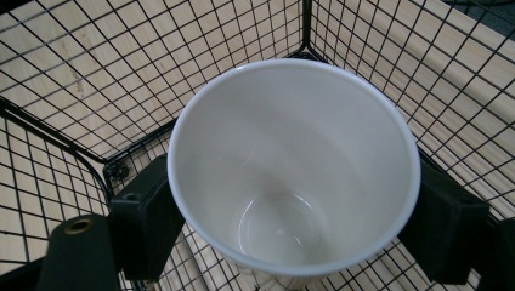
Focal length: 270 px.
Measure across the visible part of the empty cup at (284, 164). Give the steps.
Real span ≈ 6.2 cm
Opposite edges: (171, 135), (415, 199)
Span in the image = sqrt((415 - 171)^2 + (199 - 135)^2) = 252 px
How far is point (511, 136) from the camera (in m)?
0.180
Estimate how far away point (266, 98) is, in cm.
9.0
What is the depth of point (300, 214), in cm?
12.8
